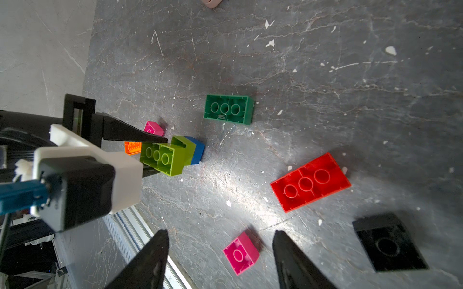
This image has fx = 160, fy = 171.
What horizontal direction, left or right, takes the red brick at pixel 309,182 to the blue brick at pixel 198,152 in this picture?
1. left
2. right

1

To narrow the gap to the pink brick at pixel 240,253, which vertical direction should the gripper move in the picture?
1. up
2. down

2

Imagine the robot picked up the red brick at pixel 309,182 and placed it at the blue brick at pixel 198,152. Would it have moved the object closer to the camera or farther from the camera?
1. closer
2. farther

2

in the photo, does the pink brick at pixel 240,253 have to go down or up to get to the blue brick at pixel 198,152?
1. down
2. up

2

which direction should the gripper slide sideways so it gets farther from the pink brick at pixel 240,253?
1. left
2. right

1

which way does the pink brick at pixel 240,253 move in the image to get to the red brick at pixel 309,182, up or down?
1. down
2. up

2

